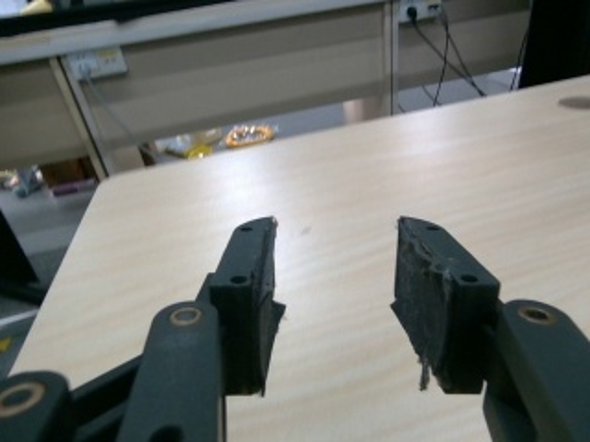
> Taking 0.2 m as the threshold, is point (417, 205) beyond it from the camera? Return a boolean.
True
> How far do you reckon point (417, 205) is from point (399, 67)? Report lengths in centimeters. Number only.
162.6
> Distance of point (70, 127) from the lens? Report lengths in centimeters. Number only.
158.0
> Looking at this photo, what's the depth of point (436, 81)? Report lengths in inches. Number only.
71.7
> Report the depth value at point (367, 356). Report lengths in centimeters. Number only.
19.7
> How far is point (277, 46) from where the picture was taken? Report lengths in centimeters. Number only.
159.3
